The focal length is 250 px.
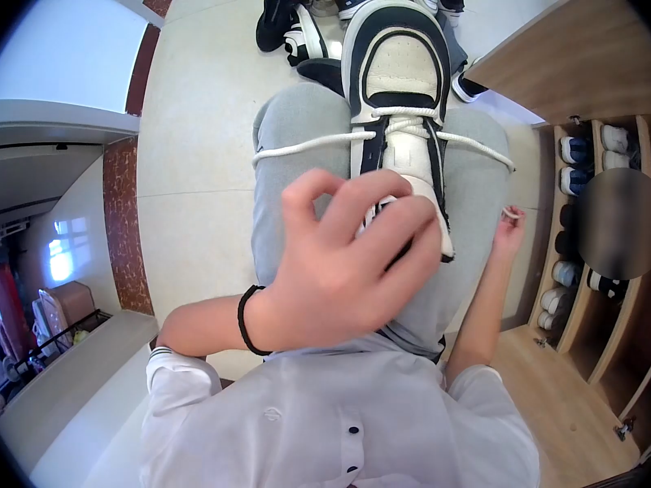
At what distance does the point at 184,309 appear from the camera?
0.27 meters

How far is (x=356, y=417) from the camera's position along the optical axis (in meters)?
0.22

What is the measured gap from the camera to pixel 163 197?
77.1 centimetres

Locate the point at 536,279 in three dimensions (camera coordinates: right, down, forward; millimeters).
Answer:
(825, 137, 717)

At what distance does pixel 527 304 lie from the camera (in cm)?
73.1

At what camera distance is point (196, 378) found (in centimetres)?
22.6

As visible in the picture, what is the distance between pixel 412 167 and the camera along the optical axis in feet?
0.55

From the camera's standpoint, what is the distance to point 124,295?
910 millimetres

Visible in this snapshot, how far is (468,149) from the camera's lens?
0.19m

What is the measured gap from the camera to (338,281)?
0.12 meters

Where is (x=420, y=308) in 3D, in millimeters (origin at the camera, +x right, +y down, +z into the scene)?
(123, 83, 301)

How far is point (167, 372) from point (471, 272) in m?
0.38

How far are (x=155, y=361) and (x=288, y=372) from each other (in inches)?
6.75

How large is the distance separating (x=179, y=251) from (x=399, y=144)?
89.2 cm

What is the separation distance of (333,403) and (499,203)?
0.28 meters

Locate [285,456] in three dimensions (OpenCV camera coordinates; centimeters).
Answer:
(-3.8, 19.3, 16.6)
